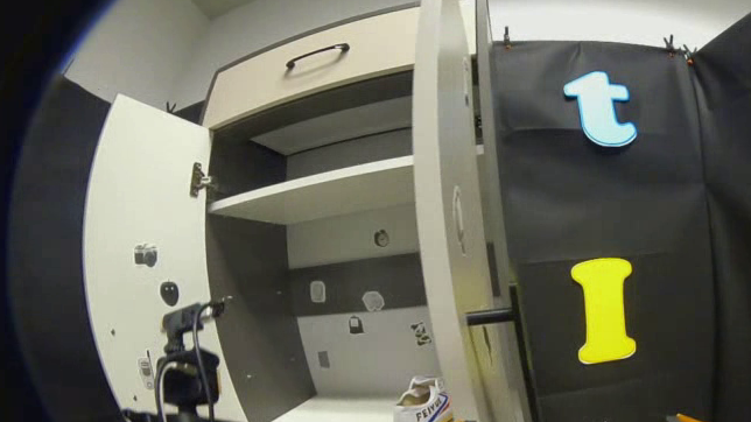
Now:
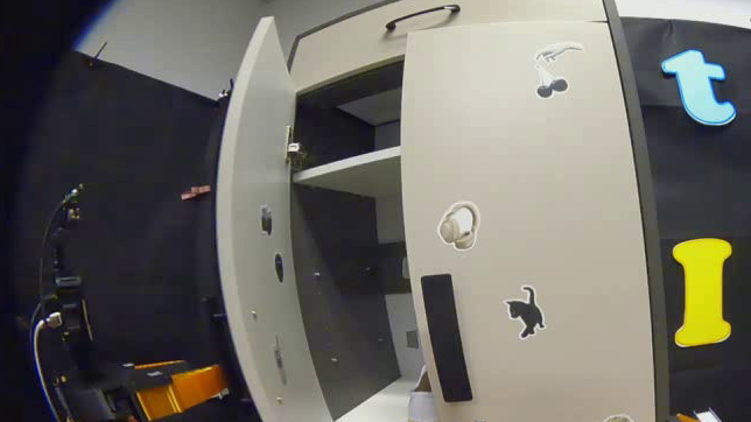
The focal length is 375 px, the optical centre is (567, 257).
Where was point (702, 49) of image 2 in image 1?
[608, 70]
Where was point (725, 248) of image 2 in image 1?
[625, 267]
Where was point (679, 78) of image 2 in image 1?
[580, 101]
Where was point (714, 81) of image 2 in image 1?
[617, 101]
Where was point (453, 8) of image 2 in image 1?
[343, 47]
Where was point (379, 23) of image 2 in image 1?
[282, 61]
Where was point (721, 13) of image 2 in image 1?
[635, 32]
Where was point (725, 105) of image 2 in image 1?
[627, 126]
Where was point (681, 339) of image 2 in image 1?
[585, 357]
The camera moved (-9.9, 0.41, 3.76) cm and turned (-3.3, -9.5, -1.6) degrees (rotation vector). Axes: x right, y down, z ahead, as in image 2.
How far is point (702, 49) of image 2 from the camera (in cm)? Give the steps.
Same point in image 1: (608, 70)
Lens distortion: too large to triangulate
Depth by eye ≈ 96.9 cm
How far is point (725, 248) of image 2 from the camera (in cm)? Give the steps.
Same point in image 1: (625, 267)
Lens distortion: too large to triangulate
Depth by eye ≈ 97.0 cm
